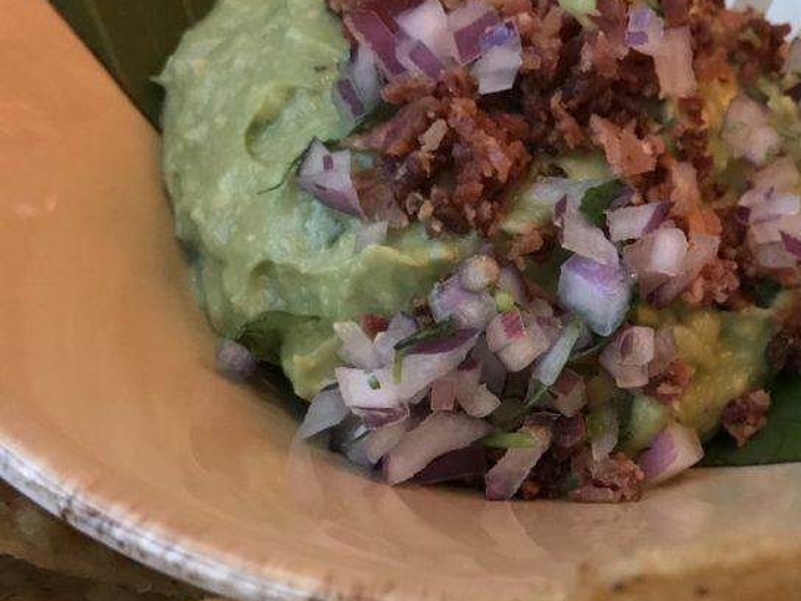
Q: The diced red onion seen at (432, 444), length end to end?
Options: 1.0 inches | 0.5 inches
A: 0.5 inches
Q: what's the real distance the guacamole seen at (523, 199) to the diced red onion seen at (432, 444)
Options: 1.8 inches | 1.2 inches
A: 1.2 inches
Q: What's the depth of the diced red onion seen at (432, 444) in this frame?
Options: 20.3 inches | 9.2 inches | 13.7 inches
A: 9.2 inches
